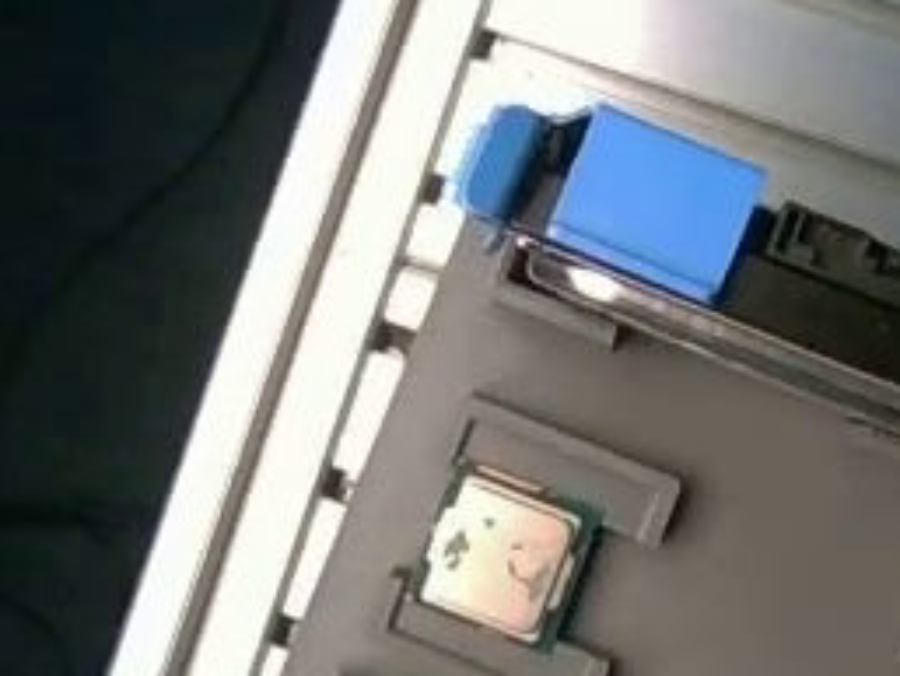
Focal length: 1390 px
Prompt: is a 7 cm opening between the fingers wide enough for the small square chip?
[A] No [B] Yes
Response: [B] Yes

Prompt: To bring the grey holder block near (569, 674) over to the small square chip, does the robot need to move it down or up in the image?
[A] up [B] down
Response: [A] up

